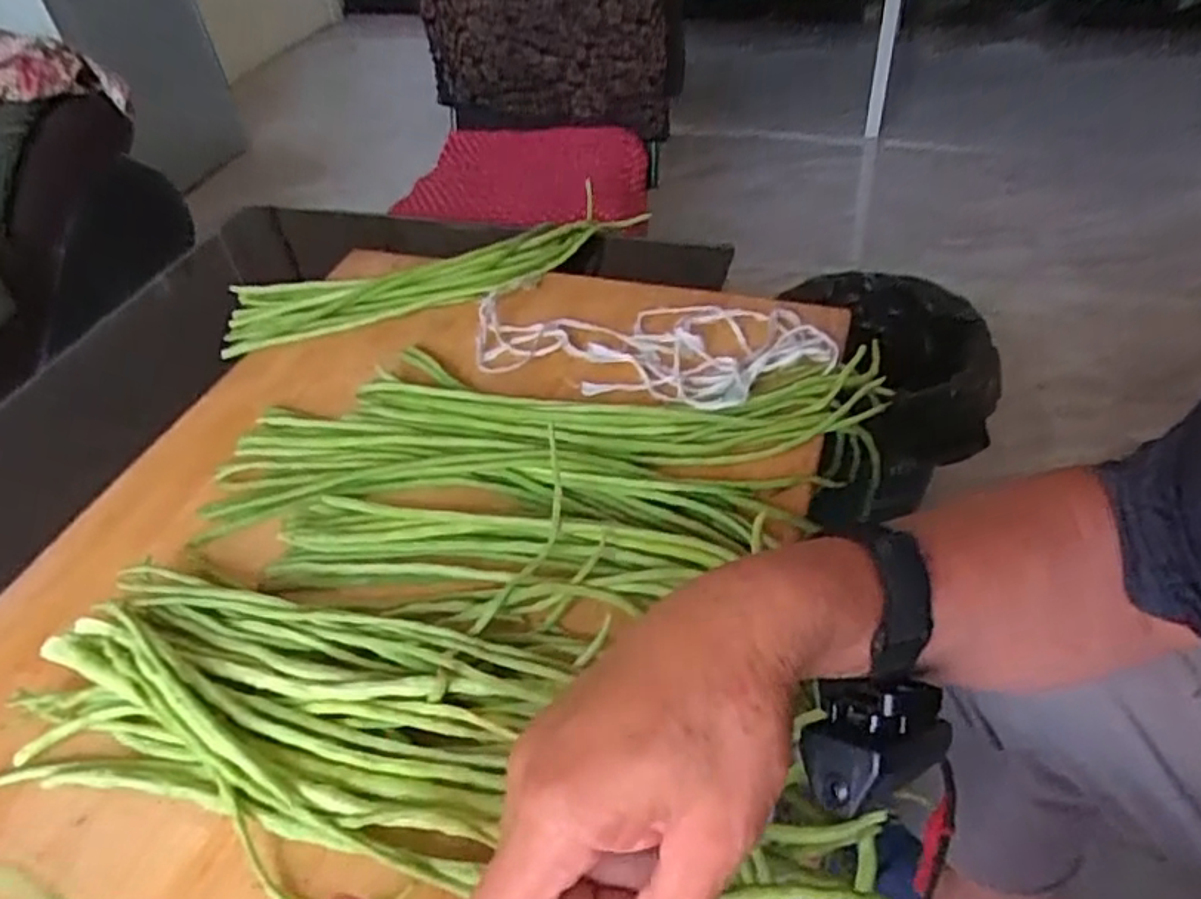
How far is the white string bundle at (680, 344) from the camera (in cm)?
69.4
